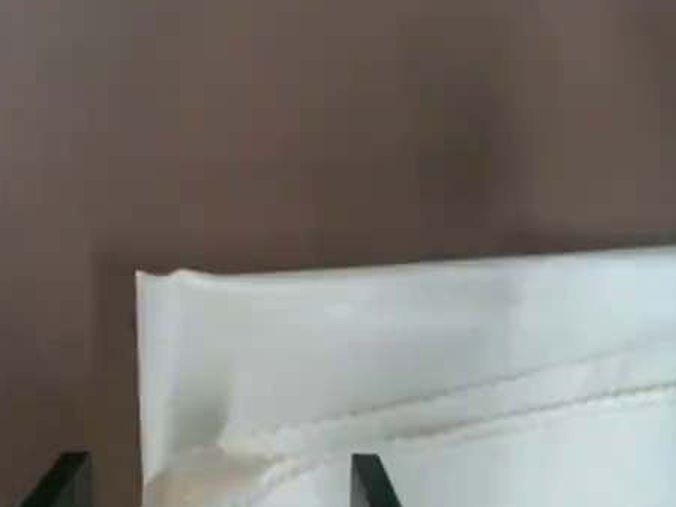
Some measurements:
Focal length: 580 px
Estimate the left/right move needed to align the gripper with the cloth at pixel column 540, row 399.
Right: 4.5 in.
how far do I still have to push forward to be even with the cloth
Approx. 2.4 in.
